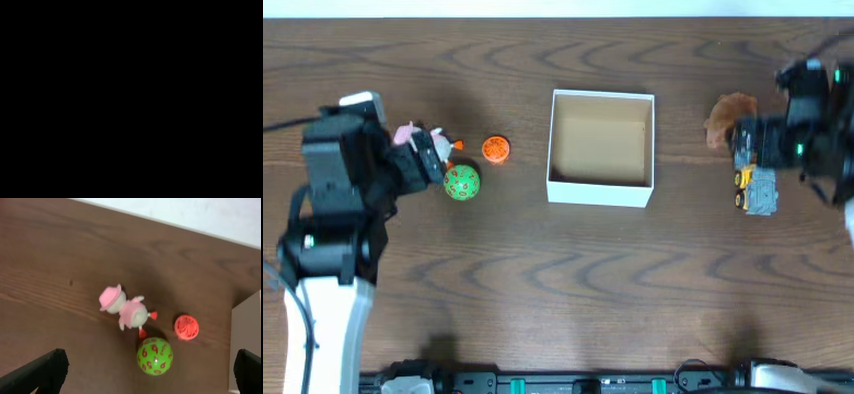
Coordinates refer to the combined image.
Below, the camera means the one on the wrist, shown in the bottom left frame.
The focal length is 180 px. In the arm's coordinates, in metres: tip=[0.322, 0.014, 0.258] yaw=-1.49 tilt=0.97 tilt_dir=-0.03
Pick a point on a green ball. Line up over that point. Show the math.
Green ball: pixel (155, 356)
Spot straight below the gripper: (123, 382)
Gap right in the picture: about 0.047 m
Gap up in the picture: about 0.038 m
Picture right, in the arm's axes = (cos(yaw), sin(yaw)) = (cos(-1.49), sin(-1.49)) = (0.081, -0.997)
Picture up, in the arm's axes = (-sin(yaw), cos(yaw)) = (0.997, 0.081)
Move = gap right * picture right + gap up * picture up = 0.047 * (0.081, -0.997) + 0.038 * (0.997, 0.081) = (0.042, -0.044) m
Goal = tip + move = (0.322, 0.014) + (0.042, -0.044) = (0.364, -0.030) m
Length of the move = sqrt(0.042^2 + (-0.044)^2) = 0.061 m
Lined up already (within 0.02 m)? 0.061 >= 0.02, so no
